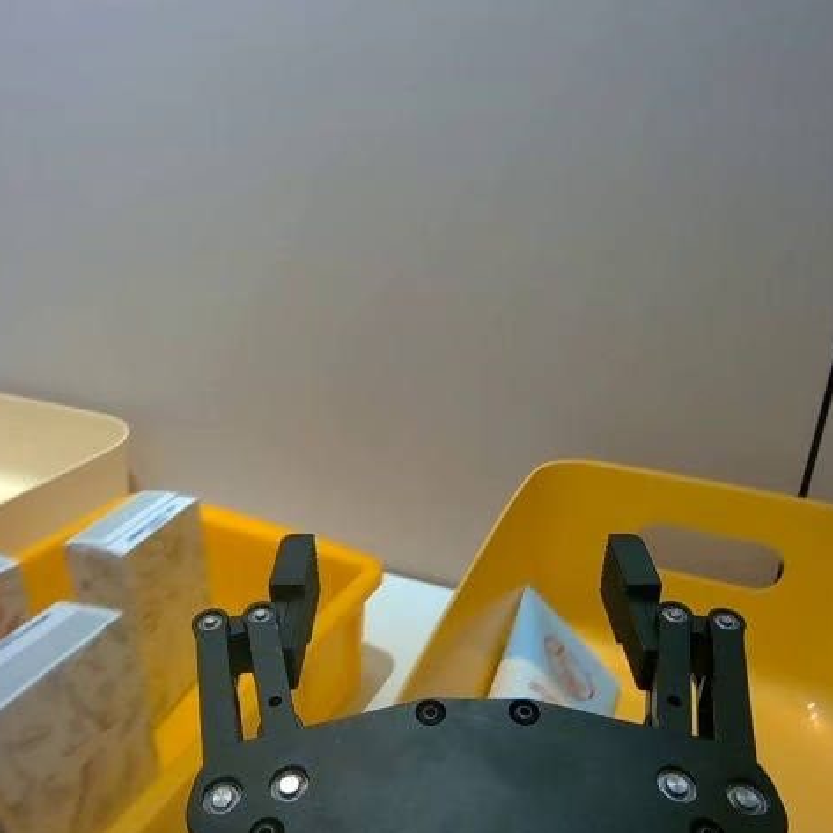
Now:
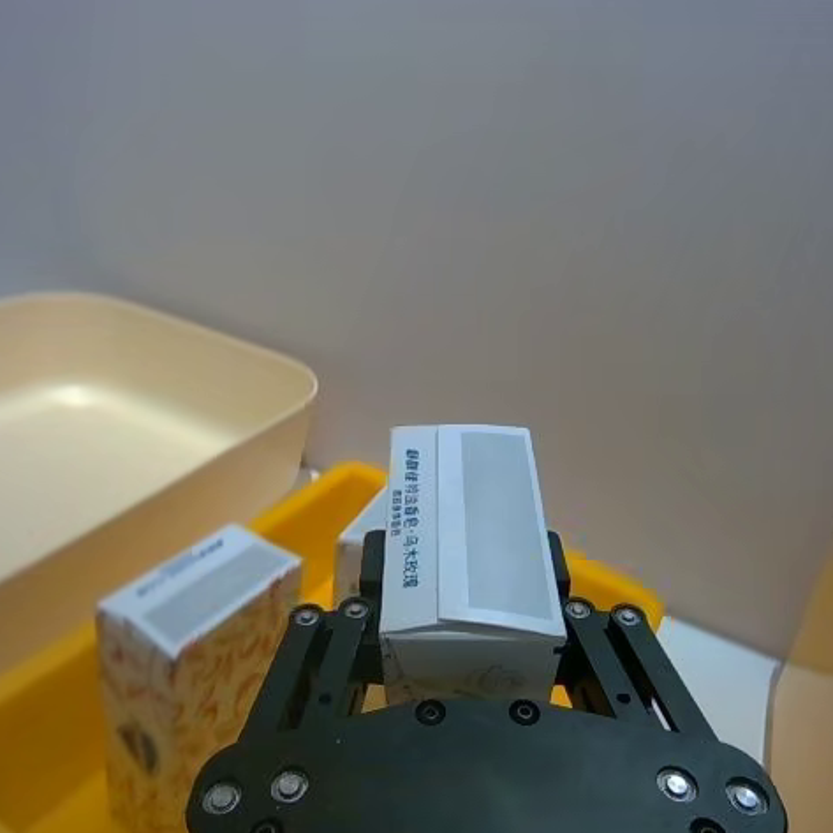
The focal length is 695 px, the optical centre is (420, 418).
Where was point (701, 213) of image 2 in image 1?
[389, 236]
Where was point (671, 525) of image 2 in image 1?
[438, 505]
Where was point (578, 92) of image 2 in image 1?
[276, 153]
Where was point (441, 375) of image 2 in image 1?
[230, 407]
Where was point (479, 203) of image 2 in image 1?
[225, 255]
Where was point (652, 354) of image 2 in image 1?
[384, 359]
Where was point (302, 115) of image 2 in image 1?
[75, 203]
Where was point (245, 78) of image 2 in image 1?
[26, 179]
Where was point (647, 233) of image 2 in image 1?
[354, 259]
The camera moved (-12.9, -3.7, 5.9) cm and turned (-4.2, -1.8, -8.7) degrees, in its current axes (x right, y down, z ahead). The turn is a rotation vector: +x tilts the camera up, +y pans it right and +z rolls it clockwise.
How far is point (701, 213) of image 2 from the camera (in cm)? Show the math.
Match in image 1: (389, 236)
Lens distortion: small
With the camera's turn undone = (389, 236) rotated by (4.2, 1.8, 8.7) degrees = (443, 180)
Disparity in x = 443 - 701 = -258 px
Pixels from centre = 443 - 420 = 23 px
Depth = (focal length · move right - pixels from centre · move ahead) / disparity = (695 · (-12.9) - 23 · 5.9) / (-258) = (-8965.5 - 135.7) / (-258) = -9101.2 / (-258) = 35.3 cm
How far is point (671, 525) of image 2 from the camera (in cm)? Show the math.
Match in image 1: (438, 505)
Lens distortion: small
With the camera's turn undone = (438, 505) rotated by (4.2, 1.8, 8.7) degrees = (450, 457)
Disparity in x = 450 - 671 = -221 px
Pixels from centre = 450 - 420 = 30 px
Depth = (focal length · move right - pixels from centre · move ahead) / disparity = (695 · (-12.9) - 30 · 5.9) / (-221) = (-8965.5 - 177) / (-221) = -9142.5 / (-221) = 41.4 cm
